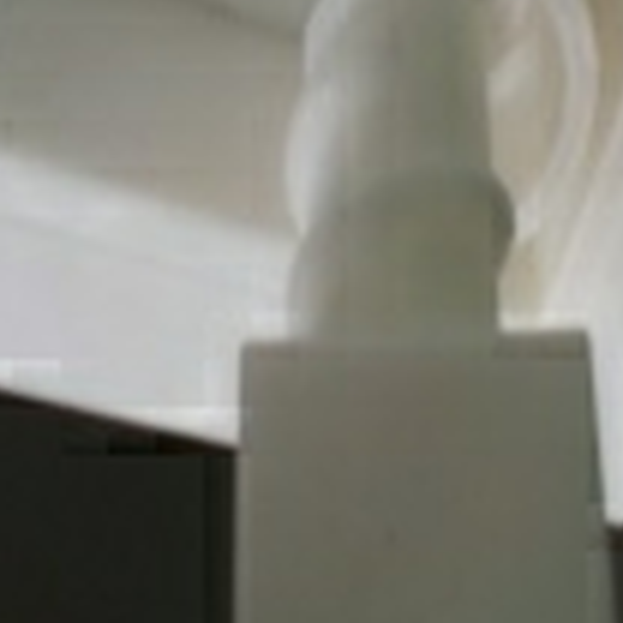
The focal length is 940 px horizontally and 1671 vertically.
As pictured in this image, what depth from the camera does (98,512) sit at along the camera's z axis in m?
0.206

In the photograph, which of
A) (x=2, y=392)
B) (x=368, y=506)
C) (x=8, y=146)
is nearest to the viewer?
(x=368, y=506)

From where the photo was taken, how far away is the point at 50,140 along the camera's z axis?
0.124 metres

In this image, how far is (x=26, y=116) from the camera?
4.90 inches

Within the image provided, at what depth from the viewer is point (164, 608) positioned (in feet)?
0.728

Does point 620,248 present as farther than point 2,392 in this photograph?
No

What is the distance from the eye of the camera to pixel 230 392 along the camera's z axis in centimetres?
14.2

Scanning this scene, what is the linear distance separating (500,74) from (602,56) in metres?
0.014

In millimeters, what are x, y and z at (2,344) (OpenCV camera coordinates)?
(-44, 3, 138)

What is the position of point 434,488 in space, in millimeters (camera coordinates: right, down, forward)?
(10, 8, 77)

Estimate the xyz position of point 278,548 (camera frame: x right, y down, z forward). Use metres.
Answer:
(-0.003, 0.011, 0.077)

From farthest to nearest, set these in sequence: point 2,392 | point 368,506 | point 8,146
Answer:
1. point 2,392
2. point 8,146
3. point 368,506

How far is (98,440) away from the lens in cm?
19.4

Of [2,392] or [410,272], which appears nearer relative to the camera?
[410,272]

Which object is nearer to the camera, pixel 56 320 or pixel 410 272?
pixel 410 272

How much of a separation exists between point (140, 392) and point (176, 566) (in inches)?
3.00

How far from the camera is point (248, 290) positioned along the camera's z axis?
13.3 centimetres

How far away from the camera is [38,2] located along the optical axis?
5.15 inches

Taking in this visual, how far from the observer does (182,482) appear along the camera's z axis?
0.657 feet

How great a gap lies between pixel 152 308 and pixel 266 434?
0.193ft

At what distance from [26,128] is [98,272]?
0.015 m
